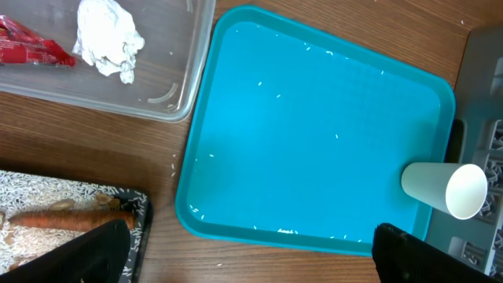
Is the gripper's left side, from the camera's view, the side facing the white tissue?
yes
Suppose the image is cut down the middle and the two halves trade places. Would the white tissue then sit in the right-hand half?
yes
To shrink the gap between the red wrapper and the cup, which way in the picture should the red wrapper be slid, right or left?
right
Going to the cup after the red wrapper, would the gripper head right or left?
right
